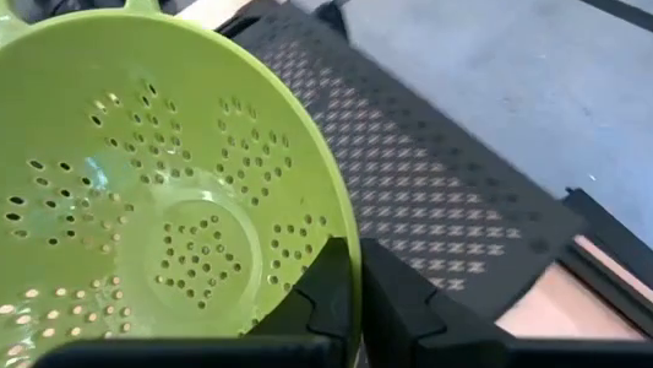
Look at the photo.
Compute the depth of point [121, 237] in camera coordinates.
0.159 m

Which would the camera see as farther away: point [567, 149] or point [43, 344]?
Point [567, 149]

camera to point [104, 329] distance pls
0.148 m

Guess how far point [267, 302] is from the lens.
0.147 m

What is the distance between the camera and point [132, 334]?
0.151 m

What distance is point [286, 207] from the camera at?
0.139 m

